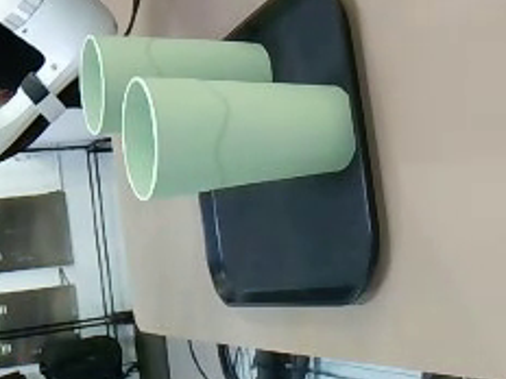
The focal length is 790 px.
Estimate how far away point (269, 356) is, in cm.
105.5
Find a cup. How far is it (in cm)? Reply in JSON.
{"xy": [195, 138], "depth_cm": 51.2}
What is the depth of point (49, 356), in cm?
411.9
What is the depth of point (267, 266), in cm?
75.4
